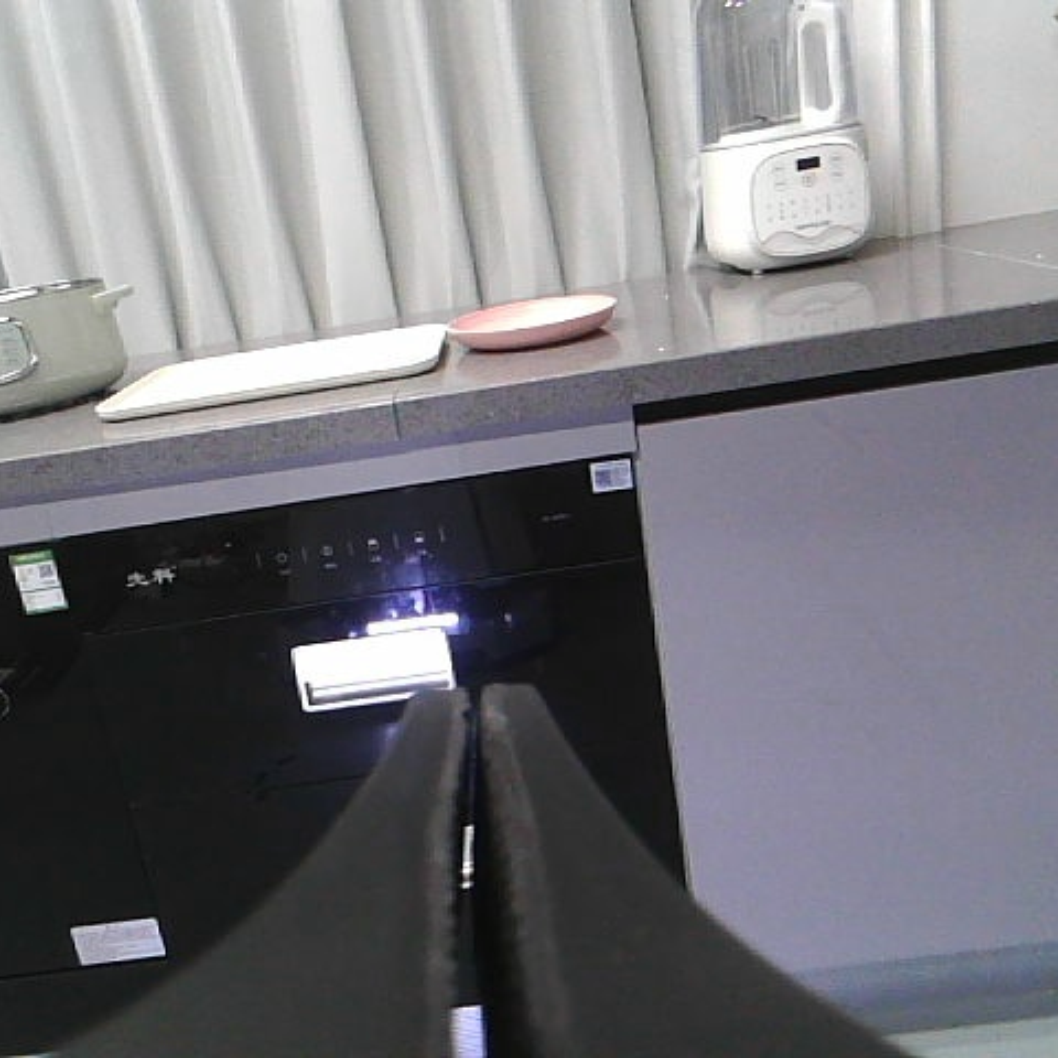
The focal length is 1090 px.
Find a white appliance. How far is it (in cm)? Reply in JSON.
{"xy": [787, 203], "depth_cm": 141.1}
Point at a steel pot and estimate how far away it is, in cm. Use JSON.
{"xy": [14, 351], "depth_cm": 130.4}
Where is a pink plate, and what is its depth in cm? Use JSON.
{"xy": [516, 325], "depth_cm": 125.8}
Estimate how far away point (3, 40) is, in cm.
160.4
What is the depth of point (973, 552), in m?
1.101
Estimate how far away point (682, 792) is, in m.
1.196
